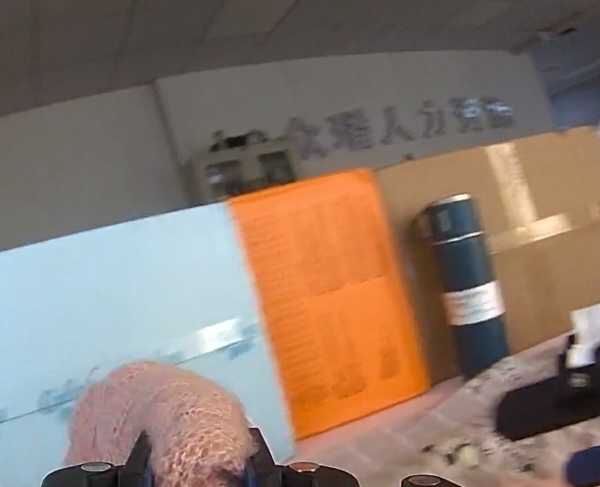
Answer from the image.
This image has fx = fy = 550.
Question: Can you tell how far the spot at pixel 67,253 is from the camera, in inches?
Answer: 17.8 inches

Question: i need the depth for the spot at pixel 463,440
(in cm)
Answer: 41.5 centimetres

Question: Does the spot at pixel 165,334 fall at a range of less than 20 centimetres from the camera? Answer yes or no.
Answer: no

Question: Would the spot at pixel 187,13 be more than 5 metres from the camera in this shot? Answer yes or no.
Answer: no

